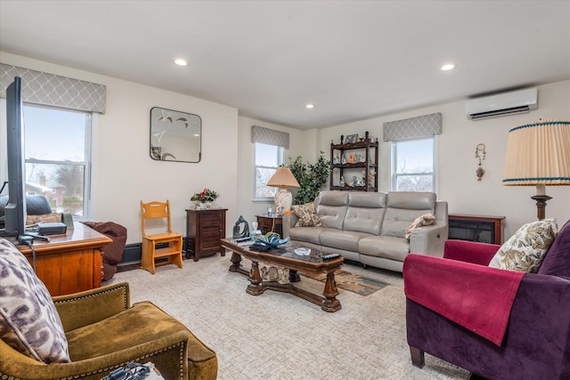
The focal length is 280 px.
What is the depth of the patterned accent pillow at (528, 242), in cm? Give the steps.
Opposite edges: (489, 266), (555, 220)
Physical size: about 40.8 cm
Apparent size = sqrt((555 - 489)^2 + (266 - 220)^2) = 80 px
Depth = focal length * physical size / apparent size = 280 * 40.8 / 80 = 142.8 cm
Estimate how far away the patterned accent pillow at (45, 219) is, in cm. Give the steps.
Opposite edges: (26, 220), (61, 216)
Physical size: about 31.2 cm
Apparent size = sqrt((61 - 26)^2 + (220 - 216)^2) = 35 px
Depth = focal length * physical size / apparent size = 280 * 31.2 / 35 = 249.6 cm
